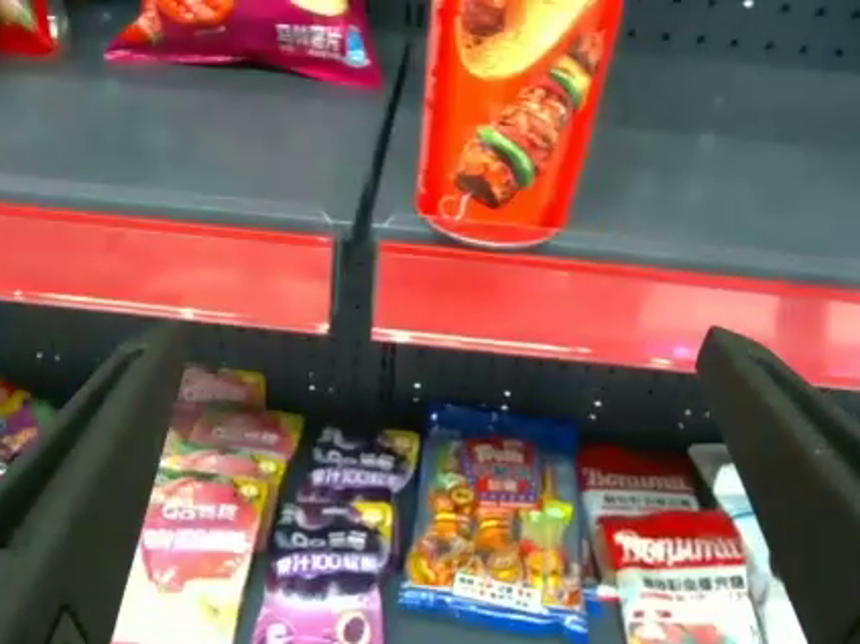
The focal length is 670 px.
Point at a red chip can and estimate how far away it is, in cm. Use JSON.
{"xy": [521, 51], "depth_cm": 21.3}
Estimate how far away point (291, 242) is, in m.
0.261
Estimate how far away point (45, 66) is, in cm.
38.6
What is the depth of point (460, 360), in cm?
68.4
